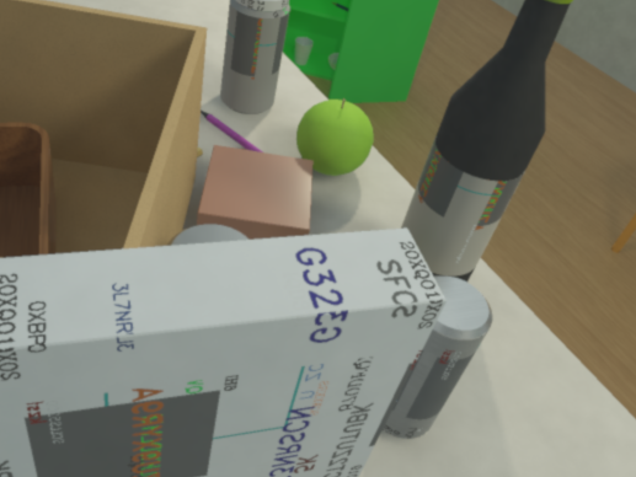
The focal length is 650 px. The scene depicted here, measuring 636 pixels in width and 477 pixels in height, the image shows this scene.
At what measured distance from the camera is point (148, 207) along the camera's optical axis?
1.278 ft

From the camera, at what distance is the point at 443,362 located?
0.43 metres

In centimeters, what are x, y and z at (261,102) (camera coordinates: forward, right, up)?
(76.1, -6.6, 15.9)

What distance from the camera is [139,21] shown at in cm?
54.7

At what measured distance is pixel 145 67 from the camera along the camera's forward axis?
577 millimetres

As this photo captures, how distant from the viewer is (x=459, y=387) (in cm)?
55.1

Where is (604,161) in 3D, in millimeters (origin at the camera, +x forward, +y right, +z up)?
(2588, 1112, 300)

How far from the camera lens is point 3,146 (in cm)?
57.5

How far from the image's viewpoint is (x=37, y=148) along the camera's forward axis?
0.58 m

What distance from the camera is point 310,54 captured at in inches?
107.99

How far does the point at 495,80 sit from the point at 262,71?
32.7 cm

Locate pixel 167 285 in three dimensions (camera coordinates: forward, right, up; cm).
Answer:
(30.4, -7.0, -2.2)

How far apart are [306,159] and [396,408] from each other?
0.30 m

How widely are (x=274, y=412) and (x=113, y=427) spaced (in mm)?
87

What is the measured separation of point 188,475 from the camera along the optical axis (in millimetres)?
391
